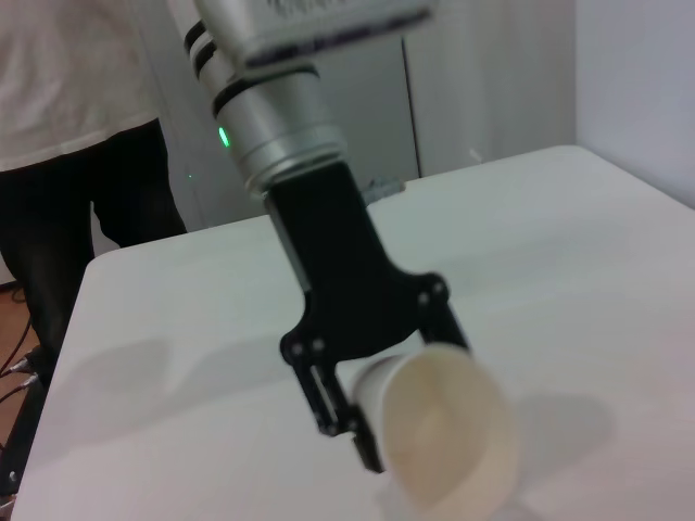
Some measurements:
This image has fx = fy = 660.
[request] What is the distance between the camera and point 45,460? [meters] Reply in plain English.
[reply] From the lens, point 45,460 is about 0.470 meters away.
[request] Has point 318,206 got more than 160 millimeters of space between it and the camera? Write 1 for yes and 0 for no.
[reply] 1
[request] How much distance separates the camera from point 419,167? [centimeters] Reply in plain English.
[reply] Measured from the camera, point 419,167 is 160.4 centimeters away.
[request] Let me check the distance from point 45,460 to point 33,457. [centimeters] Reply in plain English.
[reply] distance from point 45,460 to point 33,457 is roughly 1.3 centimeters
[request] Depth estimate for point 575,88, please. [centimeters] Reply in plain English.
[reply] The distance between the lens and point 575,88 is 82.0 centimeters.
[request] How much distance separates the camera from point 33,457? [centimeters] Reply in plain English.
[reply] Point 33,457 appears at a camera distance of 47.6 centimeters.
